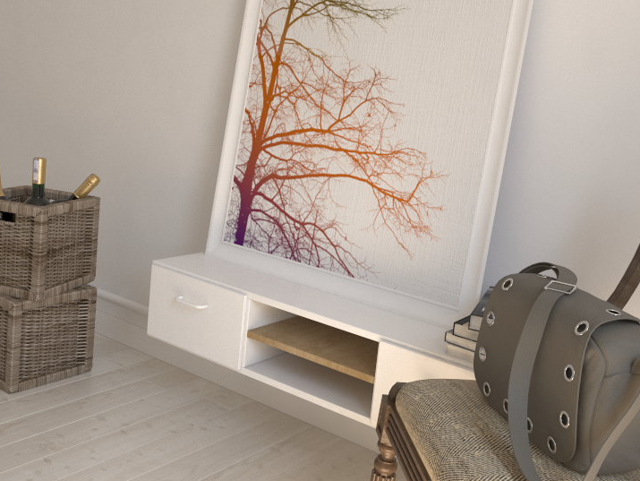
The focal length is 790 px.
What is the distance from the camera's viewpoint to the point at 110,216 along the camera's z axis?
278 cm

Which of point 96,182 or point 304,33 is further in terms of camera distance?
point 96,182

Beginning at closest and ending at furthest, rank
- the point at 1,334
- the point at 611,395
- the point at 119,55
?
the point at 611,395 → the point at 1,334 → the point at 119,55

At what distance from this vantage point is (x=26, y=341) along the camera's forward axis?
2.33 m

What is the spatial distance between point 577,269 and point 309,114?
2.58 ft

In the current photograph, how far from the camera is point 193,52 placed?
8.03ft

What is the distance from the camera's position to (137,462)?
2.01m

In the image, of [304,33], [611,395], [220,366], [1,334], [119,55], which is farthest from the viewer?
[119,55]

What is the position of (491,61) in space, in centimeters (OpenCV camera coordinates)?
(39, -41, 175)

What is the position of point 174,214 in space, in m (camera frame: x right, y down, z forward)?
(-0.47, -0.09, 2.58)

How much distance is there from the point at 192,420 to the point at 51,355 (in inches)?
19.5

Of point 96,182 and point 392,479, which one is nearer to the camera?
point 392,479

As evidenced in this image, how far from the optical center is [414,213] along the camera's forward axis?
1.87 m

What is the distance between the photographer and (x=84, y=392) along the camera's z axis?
2.37m

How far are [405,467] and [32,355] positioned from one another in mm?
1433

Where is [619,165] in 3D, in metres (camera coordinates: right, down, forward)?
(0.65, -0.16, 1.68)

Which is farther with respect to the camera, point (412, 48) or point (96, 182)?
point (96, 182)

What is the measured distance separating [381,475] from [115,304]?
1.57 metres

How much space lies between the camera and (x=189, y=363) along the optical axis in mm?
2583

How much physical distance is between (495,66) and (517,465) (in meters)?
0.96

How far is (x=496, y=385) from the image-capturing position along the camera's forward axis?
1.26 m

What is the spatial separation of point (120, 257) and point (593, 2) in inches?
70.1

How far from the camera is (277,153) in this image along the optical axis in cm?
213
